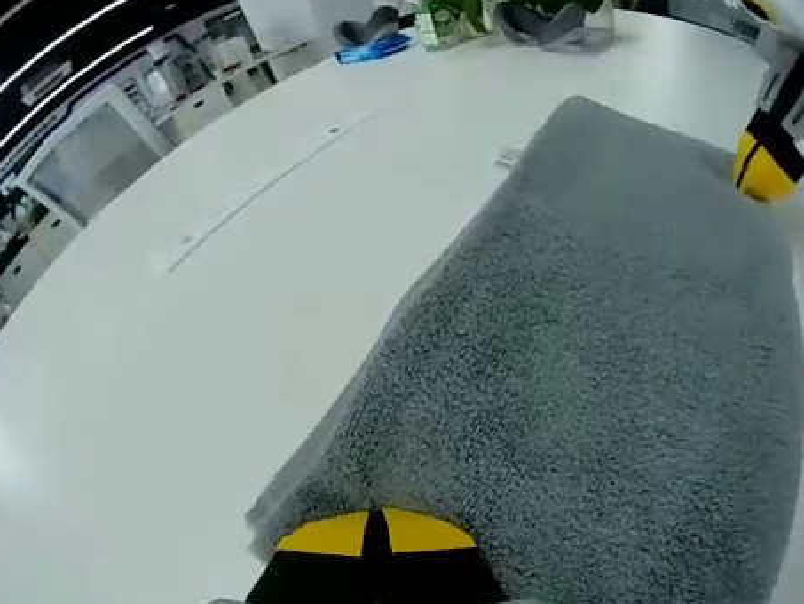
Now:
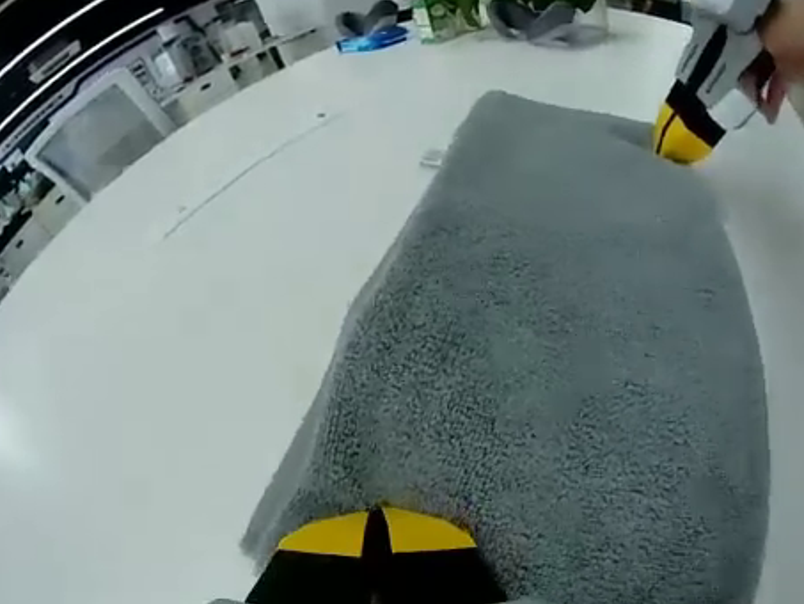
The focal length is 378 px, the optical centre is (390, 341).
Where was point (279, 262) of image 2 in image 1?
[314, 300]
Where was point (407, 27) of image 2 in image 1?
[409, 34]
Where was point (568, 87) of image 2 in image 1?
[593, 95]
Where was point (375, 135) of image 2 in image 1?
[400, 151]
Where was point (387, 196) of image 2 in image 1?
[431, 221]
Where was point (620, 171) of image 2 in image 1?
[684, 195]
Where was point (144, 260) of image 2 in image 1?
[151, 294]
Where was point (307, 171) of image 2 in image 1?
[330, 192]
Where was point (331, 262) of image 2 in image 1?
[378, 301]
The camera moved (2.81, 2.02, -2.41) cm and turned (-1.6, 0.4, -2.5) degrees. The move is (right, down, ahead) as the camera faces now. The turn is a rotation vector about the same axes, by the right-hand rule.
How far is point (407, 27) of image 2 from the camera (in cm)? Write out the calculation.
In image 1: (409, 34)
Lens distortion: too large to triangulate
Depth by eye ≈ 65.8 cm
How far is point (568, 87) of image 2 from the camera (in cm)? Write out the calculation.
In image 1: (593, 95)
Lens distortion: too large to triangulate
Depth by eye ≈ 31.0 cm
